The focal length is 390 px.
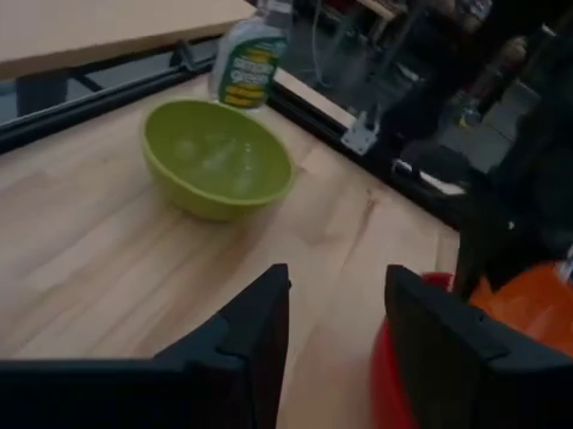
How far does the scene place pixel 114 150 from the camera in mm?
505

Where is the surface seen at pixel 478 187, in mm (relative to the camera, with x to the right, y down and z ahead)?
(133, -19, 260)

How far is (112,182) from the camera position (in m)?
0.469

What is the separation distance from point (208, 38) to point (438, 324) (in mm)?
858

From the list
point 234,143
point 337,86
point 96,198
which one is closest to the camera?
point 96,198

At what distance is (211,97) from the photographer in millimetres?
670

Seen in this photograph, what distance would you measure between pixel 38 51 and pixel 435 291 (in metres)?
0.602

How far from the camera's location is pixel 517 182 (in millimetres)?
248

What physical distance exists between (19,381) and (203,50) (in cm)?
81.5

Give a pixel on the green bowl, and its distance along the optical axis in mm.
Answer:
[217,155], 532 mm

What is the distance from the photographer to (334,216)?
23.85 inches

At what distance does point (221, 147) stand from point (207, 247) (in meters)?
0.151

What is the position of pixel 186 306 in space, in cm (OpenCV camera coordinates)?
(-10.0, 9.4, 39.7)

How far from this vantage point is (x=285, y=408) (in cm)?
36.4

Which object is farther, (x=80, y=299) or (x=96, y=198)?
(x=96, y=198)

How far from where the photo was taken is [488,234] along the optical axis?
0.259 meters

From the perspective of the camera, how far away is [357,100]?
320.6 centimetres
